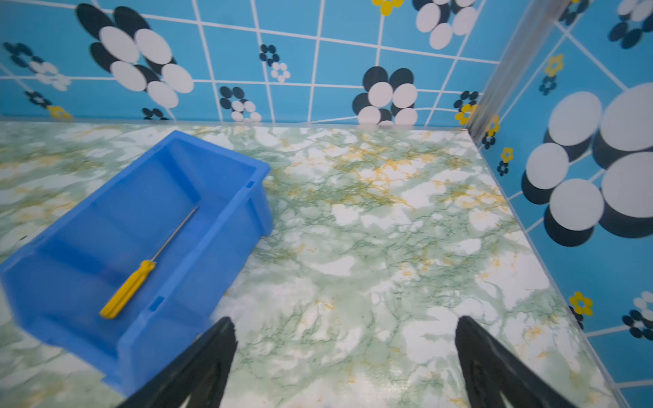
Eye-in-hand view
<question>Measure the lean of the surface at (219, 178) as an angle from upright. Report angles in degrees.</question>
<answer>4 deg</answer>
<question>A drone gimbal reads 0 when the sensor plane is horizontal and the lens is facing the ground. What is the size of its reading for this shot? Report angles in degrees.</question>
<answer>36 deg</answer>
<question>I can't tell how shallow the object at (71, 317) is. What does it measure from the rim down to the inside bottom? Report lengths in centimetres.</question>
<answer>10.9cm</answer>
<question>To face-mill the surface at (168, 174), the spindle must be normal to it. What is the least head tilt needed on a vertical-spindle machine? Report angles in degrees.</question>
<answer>86 deg</answer>
